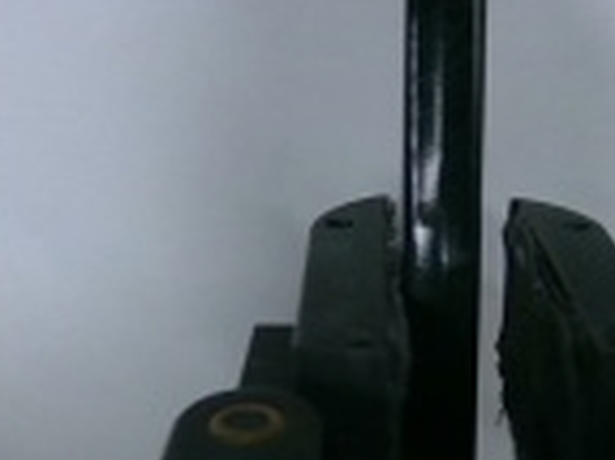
Looking at this photo, what's the depth of point [539, 165]?
(A) 0.146 meters (B) 0.075 meters
Answer: A
camera to point [599, 165] distance pls
(A) 0.146 meters (B) 0.090 meters (C) 0.055 meters
Answer: A
I want to know how far point [380, 53] is from the camera.
(A) 0.076 meters (B) 0.041 meters (C) 0.257 meters (D) 0.140 meters
Answer: D
How far back from the lens is point [612, 40]?
(A) 0.040 meters (B) 0.021 meters (C) 0.144 meters (D) 0.076 meters
Answer: C
When you look at this picture and think about how far things are from the camera, which would you say is nearer, point [595, 101] or point [273, 427]?
(A) point [595, 101] (B) point [273, 427]
Answer: B
distance camera point [595, 255]
(A) 0.088 meters (B) 0.356 meters (C) 0.140 meters (D) 0.223 meters
Answer: A
Tell me how far it is between point [612, 40] and point [539, 165]. (Unit: m)
Answer: 0.023 meters
